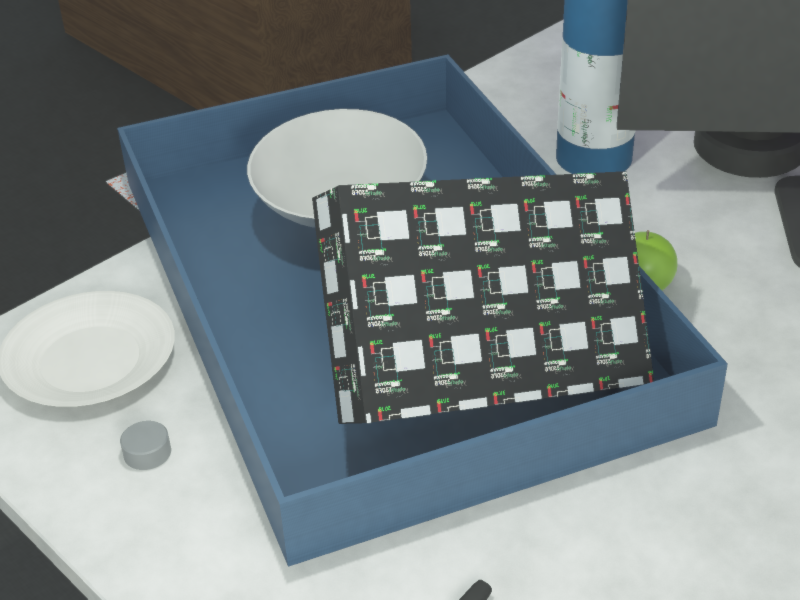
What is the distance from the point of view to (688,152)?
4.831ft

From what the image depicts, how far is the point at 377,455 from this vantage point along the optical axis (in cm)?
110.7

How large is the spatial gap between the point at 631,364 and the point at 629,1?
1.157ft

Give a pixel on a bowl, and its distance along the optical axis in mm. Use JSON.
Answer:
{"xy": [331, 158], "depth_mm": 1364}

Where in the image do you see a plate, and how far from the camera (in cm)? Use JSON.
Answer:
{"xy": [86, 348], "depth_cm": 123.0}

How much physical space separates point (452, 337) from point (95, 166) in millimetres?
1803

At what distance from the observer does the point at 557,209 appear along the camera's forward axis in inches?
42.93

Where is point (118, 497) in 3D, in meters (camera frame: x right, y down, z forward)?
(-0.241, 0.169, 1.084)

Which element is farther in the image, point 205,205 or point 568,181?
point 205,205

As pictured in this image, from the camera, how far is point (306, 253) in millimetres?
1337

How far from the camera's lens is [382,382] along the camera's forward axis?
1.00 metres

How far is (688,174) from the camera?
143.7 cm

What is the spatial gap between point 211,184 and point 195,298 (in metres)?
0.30

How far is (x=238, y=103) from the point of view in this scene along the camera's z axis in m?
1.44

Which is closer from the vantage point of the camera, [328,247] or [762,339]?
[328,247]

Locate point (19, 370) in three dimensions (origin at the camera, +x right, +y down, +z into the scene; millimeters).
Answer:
(-359, 66, 1195)

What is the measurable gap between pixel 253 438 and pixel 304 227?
396 millimetres

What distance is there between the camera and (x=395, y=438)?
112.3 cm

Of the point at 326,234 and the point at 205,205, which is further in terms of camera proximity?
the point at 205,205
